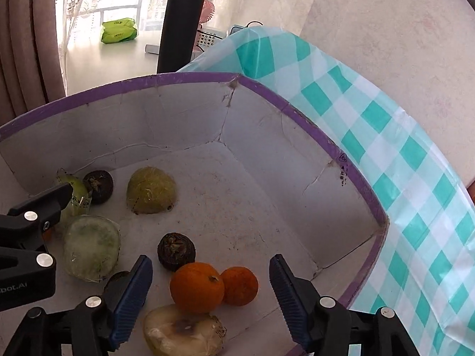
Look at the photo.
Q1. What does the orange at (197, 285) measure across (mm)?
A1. about 42mm

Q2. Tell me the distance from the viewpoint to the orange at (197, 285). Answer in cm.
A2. about 15.4cm

